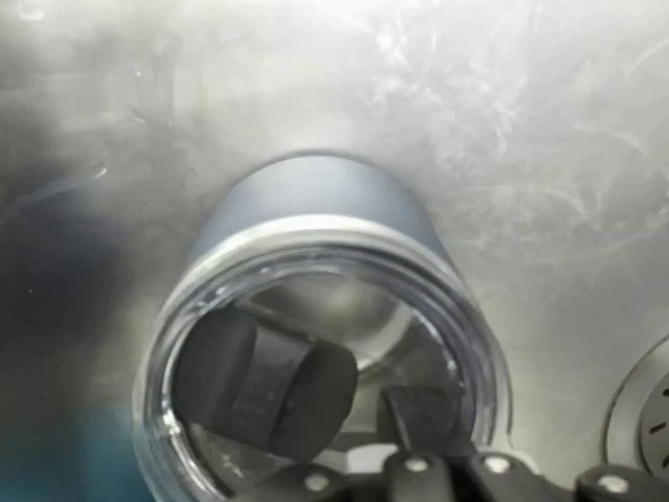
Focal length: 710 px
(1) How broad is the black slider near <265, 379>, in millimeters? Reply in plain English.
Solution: The black slider near <265, 379> has a width of 29mm.
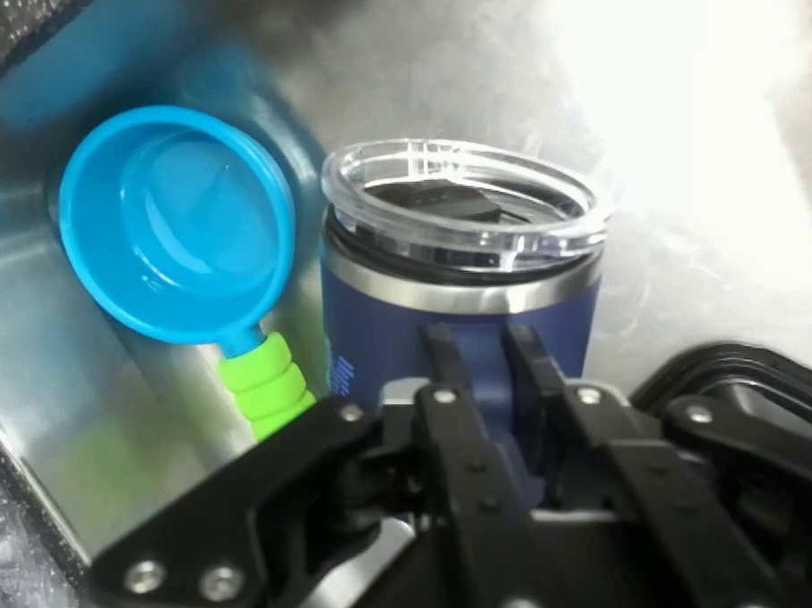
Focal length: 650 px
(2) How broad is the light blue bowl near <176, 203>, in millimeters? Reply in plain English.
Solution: The light blue bowl near <176, 203> has a width of 119mm.
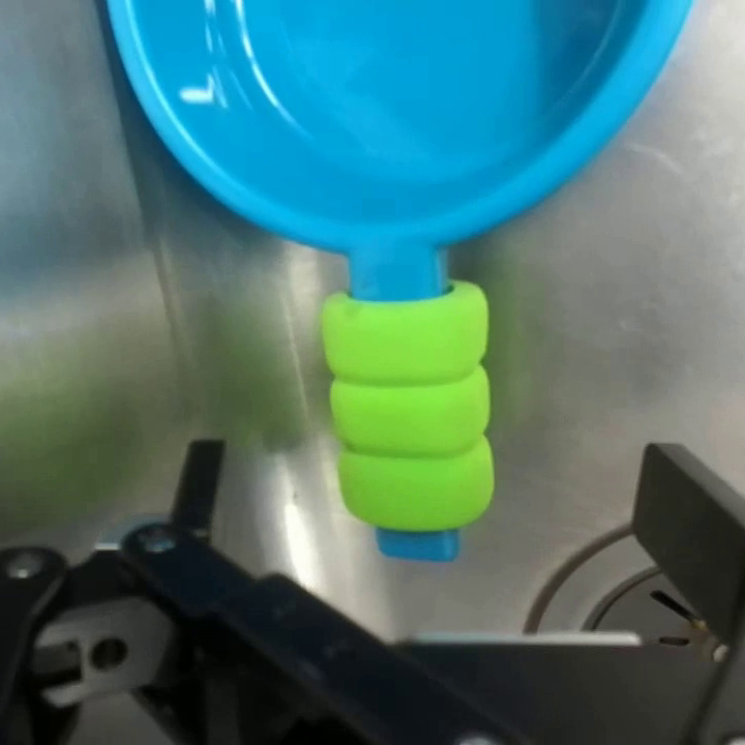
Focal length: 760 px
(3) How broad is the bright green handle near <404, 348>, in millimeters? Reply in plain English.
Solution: The bright green handle near <404, 348> has a width of 34mm.
